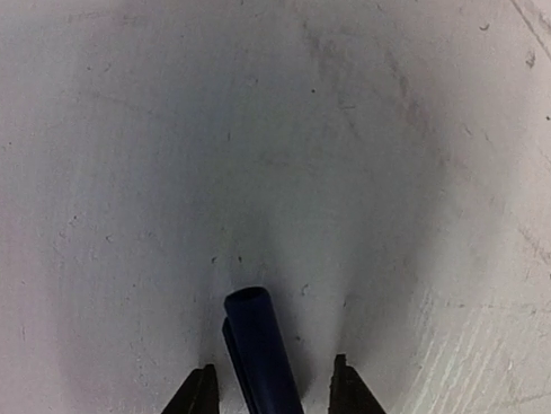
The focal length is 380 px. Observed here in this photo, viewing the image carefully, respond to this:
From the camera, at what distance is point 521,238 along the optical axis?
0.313ft

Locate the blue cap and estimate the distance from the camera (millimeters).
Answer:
(265,364), 90 millimeters

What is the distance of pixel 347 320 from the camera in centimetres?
9.7

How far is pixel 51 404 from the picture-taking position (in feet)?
0.33

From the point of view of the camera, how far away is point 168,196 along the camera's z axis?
0.300ft

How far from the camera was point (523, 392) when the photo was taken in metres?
0.10

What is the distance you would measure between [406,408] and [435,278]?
4.3 centimetres

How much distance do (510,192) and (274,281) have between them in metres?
0.07

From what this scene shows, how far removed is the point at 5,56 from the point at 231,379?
11.2 cm

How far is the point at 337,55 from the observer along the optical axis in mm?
88

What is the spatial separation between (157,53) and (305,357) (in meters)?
0.09

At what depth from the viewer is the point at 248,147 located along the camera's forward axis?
0.09m

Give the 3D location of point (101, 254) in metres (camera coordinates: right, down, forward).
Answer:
(-0.046, 0.013, 0.094)

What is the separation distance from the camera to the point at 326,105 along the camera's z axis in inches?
3.53

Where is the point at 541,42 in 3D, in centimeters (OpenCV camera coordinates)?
(8.0, -4.8, 8.8)
